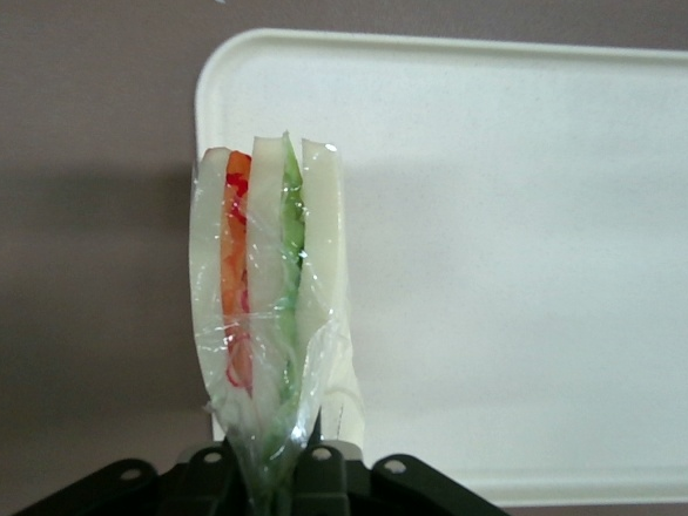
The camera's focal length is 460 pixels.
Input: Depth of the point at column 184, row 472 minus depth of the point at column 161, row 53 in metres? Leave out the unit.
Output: -0.10
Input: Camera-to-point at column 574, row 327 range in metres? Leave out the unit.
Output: 0.27
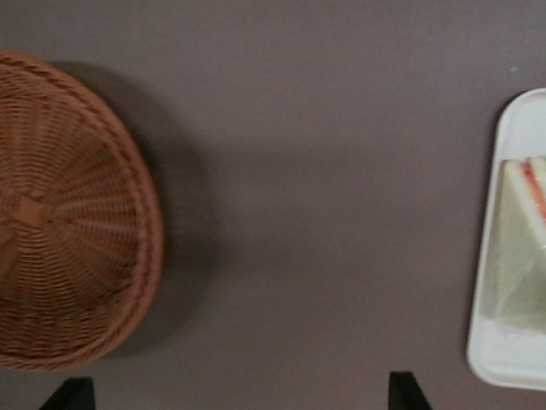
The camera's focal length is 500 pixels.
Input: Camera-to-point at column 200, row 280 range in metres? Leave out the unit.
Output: 0.49
